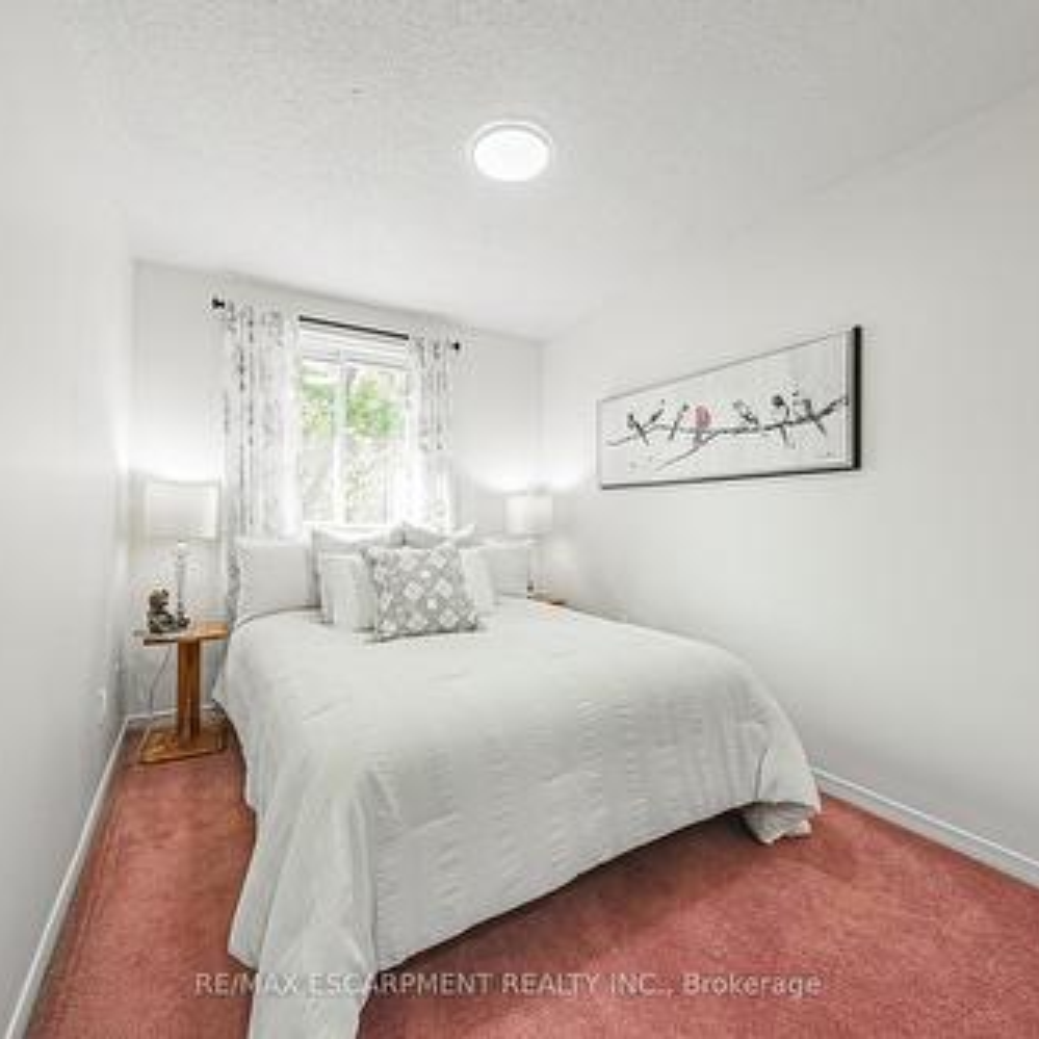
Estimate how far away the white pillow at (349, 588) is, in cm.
251.4
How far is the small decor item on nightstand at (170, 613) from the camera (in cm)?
272.9
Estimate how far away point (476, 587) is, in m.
2.855
